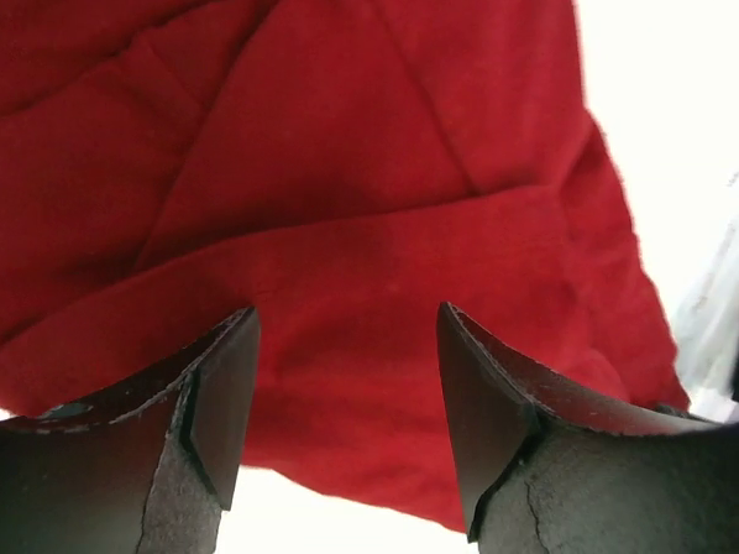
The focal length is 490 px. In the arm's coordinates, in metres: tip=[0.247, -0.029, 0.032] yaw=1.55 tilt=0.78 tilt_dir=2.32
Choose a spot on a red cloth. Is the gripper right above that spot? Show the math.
Red cloth: pixel (341, 146)
Going straight down, the gripper lands at: (307, 293)
Offset right in the image ~ 0.018 m
Offset up in the image ~ 0.048 m
Image right, in the arm's axes = (cos(yaw), sin(yaw)) = (cos(1.55), sin(1.55)) = (0.021, 1.000)
Image up, in the arm's axes = (-sin(yaw), cos(yaw)) = (-1.000, 0.021)
Move = offset right * image right + offset up * image up = 0.018 * (0.021, 1.000) + 0.048 * (-1.000, 0.021) = (-0.048, 0.019) m
Target = tip + move = (0.247, -0.029) + (-0.048, 0.019) = (0.199, -0.010) m
Distance to move = sqrt((-0.048)**2 + 0.019**2) = 0.052 m
Lined up (within 0.02 m)? 0.052 >= 0.02, so no
